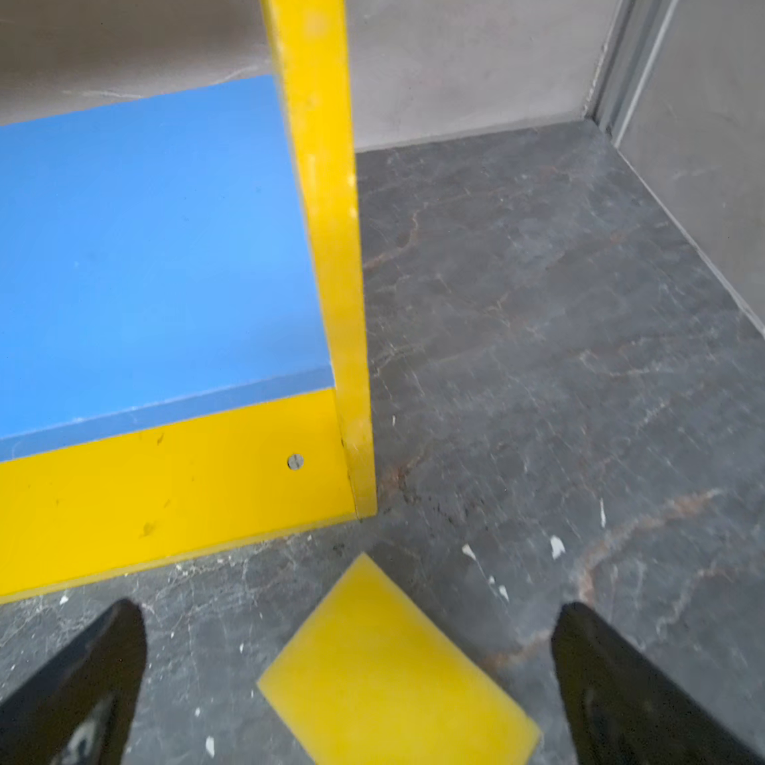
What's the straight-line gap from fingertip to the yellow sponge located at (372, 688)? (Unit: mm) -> 137
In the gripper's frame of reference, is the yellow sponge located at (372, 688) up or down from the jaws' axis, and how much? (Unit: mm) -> 124 down
